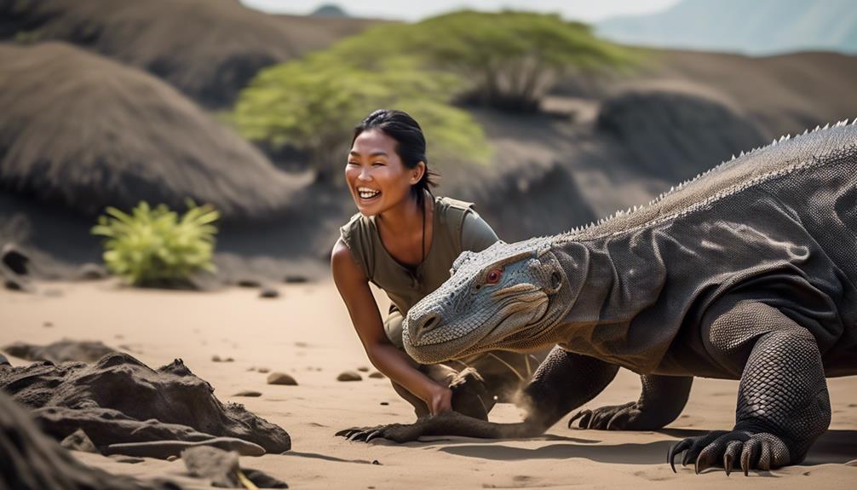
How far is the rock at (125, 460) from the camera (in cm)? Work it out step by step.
Edges: (109, 457), (145, 460)
True span ≈ 11.6 cm
Span in the image = √((145 - 109)² + (460 - 457)²) = 36 px
Focal length ≈ 1080 px
Distance = focal length × true span / span in the image = 1080 × 11.6 / 36 = 348.0 cm
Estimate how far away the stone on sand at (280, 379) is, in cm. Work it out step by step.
Edges: (266, 379), (296, 380)
True span ≈ 17.4 cm
Span in the image = √((296 - 266)² + (380 - 379)²) = 30 px
Distance = focal length × true span / span in the image = 1080 × 17.4 / 30 = 626.4 cm
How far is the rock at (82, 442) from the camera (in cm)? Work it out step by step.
Edges: (60, 443), (94, 443)
True span ≈ 11.3 cm
Span in the image = 94 - 60 = 34 px
Distance = focal length × true span / span in the image = 1080 × 11.3 / 34 = 358.9 cm
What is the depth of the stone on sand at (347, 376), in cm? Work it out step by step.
Edges: (336, 377), (362, 377)
True span ≈ 16.0 cm
Span in the image = 362 - 336 = 26 px
Distance = focal length × true span / span in the image = 1080 × 16.0 / 26 = 664.6 cm
